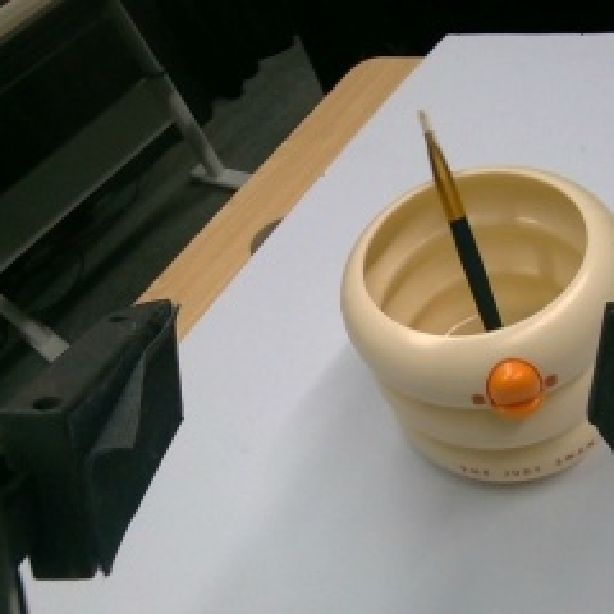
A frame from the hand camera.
I'm curious how wide the single orange knob is. Reply in plain English.
Maybe 0.8 in.
Please tell me the depth of the single orange knob as seen from the camera. Reply in plain English.
The camera is 6.6 in from the single orange knob.
